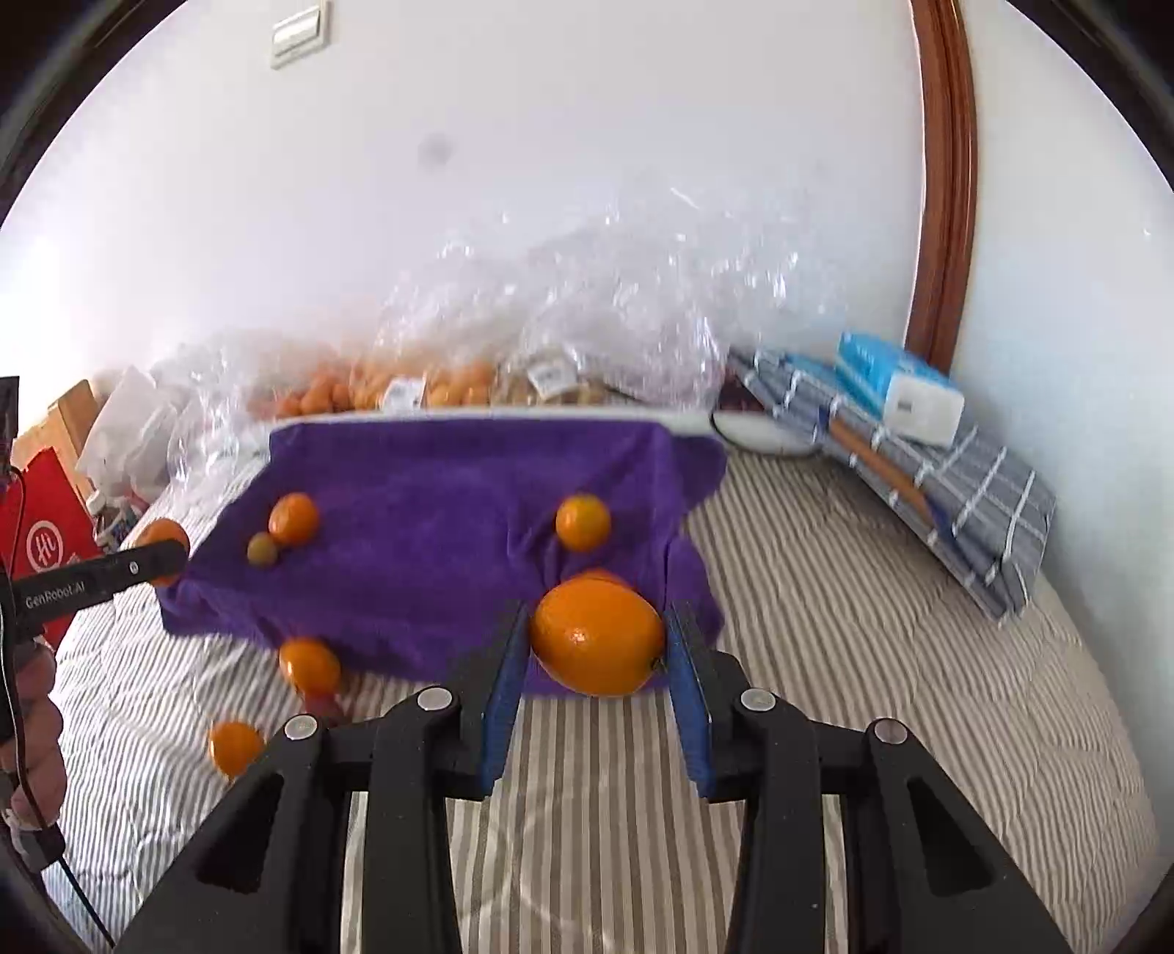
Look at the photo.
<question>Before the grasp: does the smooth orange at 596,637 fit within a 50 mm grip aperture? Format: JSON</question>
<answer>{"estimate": true}</answer>
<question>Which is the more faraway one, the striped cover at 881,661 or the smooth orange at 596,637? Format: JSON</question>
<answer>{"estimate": "striped cover"}</answer>
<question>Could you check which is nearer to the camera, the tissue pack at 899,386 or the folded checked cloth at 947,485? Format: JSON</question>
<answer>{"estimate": "folded checked cloth"}</answer>
